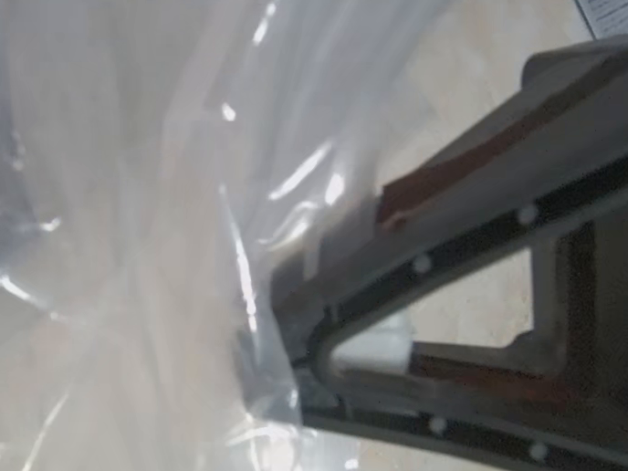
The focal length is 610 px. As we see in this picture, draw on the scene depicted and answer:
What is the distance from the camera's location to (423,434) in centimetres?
10.7

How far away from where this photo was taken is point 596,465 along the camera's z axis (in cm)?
10.6

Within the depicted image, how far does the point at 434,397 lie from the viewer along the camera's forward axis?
0.349ft

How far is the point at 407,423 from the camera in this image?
107 millimetres

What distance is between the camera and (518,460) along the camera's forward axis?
0.107 meters

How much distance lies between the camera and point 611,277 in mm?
108
